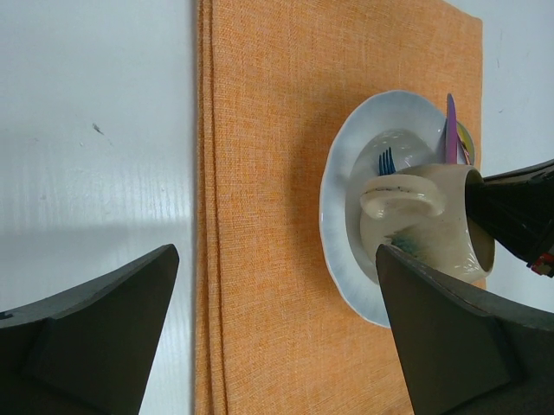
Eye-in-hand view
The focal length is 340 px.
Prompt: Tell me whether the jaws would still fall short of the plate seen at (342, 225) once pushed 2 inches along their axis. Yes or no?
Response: Yes.

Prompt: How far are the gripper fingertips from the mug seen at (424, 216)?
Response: ~5.6 inches.

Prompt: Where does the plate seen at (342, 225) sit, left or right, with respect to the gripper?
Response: Right.

